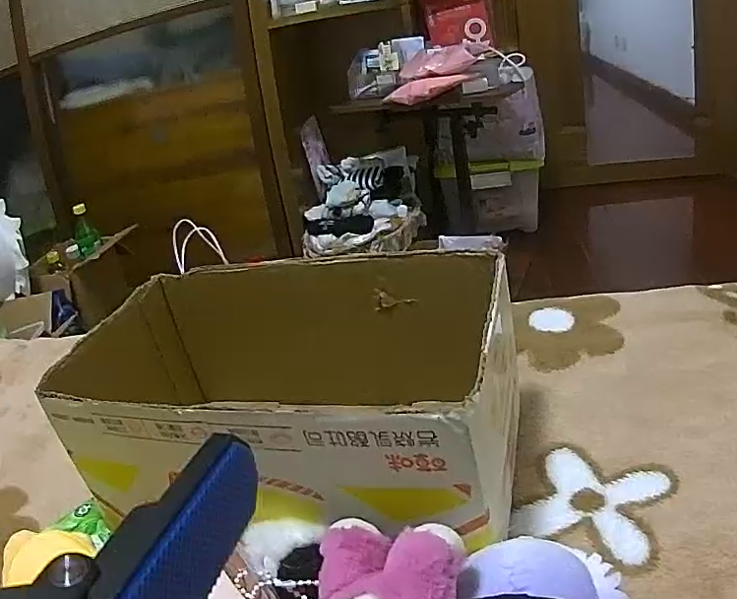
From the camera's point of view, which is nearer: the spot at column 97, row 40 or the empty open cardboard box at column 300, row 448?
the empty open cardboard box at column 300, row 448

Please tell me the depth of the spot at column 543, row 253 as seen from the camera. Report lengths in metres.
1.598 metres

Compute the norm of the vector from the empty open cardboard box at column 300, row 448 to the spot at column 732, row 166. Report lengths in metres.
2.107 metres

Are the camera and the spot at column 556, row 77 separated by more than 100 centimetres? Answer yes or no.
yes

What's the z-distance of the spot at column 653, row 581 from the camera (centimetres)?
23.5 centimetres

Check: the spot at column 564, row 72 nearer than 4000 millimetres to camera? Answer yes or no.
yes

